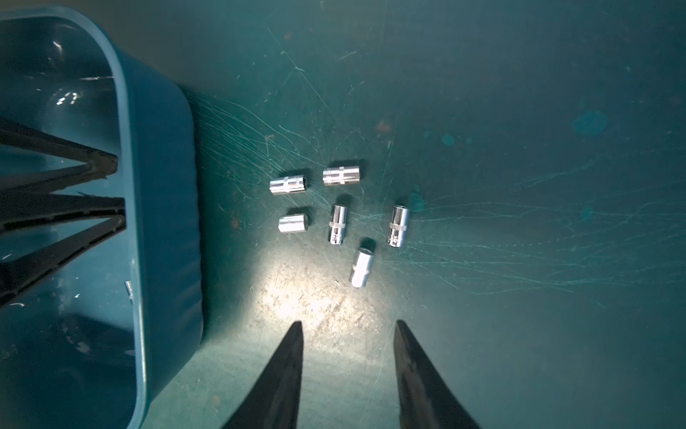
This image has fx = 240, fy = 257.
Which side of the chrome socket seen at (294, 183), right or left from the camera's view, is farther from the shiny metal socket seen at (401, 212) for a hand to reach in?
A) left
B) right
Answer: A
If a spotlight sweeping sideways lit the chrome socket seen at (294, 183) first and then the shiny metal socket seen at (401, 212), which way was it moving, left or right?
A) right
B) left
Answer: A
